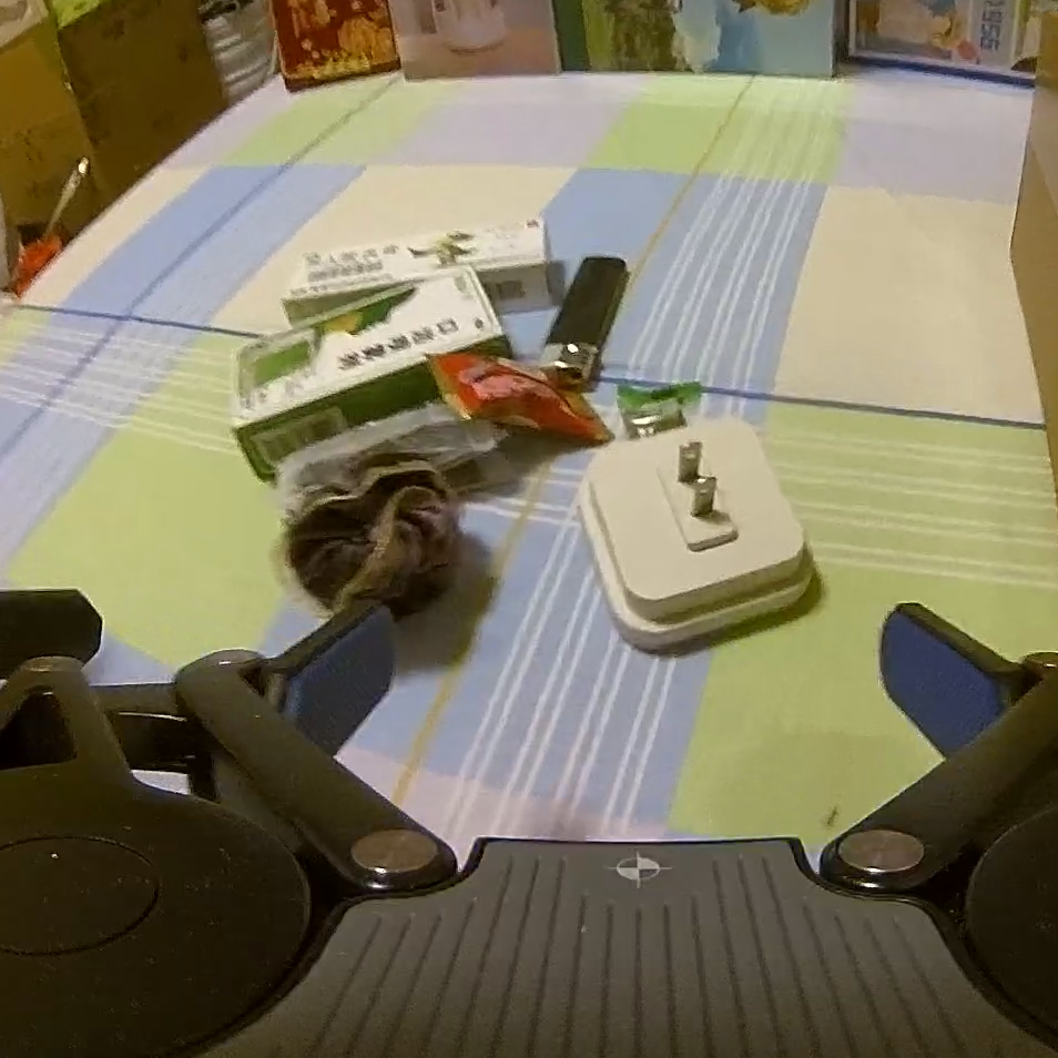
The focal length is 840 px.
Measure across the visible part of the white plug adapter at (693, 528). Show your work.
Actual size ≈ 6.4 cm
Opposite edges: (663, 433), (725, 629)
Apparent size = sqrt((725 - 663)^2 + (629 - 433)^2) = 206 px
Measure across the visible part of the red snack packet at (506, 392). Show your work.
Actual size ≈ 6.2 cm
Opposite edges: (436, 379), (593, 409)
Apparent size = sqrt((593 - 436)^2 + (409 - 379)^2) = 160 px
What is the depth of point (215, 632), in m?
0.261
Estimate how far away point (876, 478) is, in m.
0.290
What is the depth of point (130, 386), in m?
0.371
